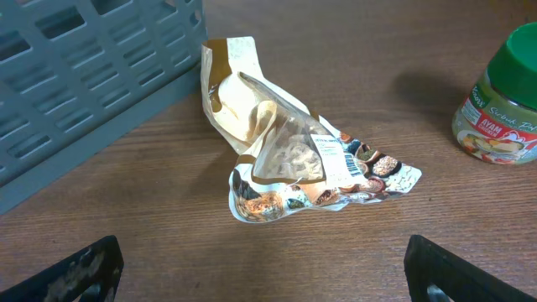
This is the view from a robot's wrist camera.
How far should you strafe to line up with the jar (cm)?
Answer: right by 16.3
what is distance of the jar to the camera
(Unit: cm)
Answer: 19.2
